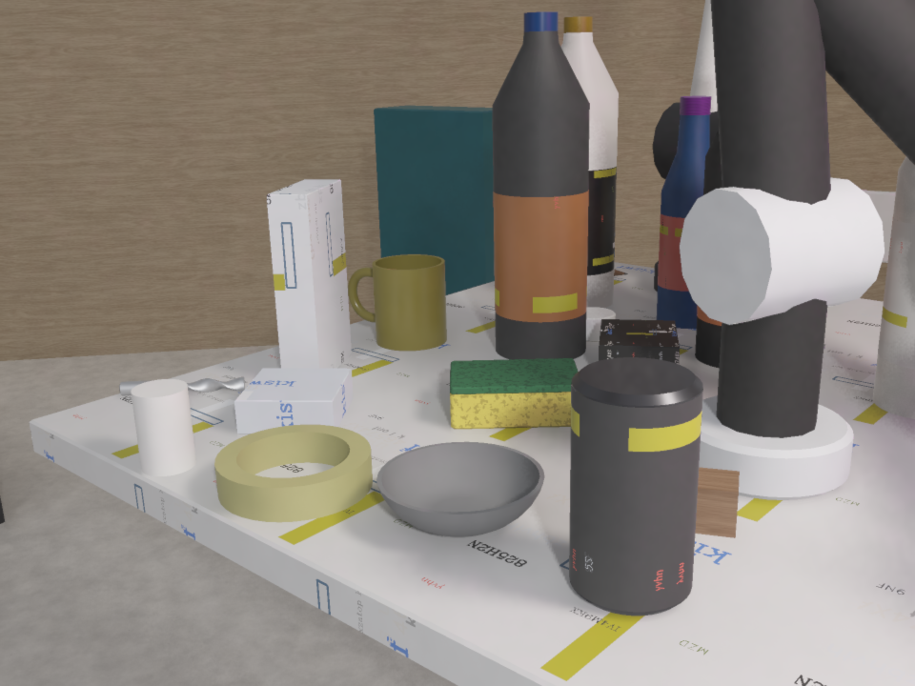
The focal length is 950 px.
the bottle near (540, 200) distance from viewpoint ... 84.0 centimetres
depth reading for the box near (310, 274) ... 81.1 centimetres
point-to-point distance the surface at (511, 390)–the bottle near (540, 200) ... 20.1 centimetres
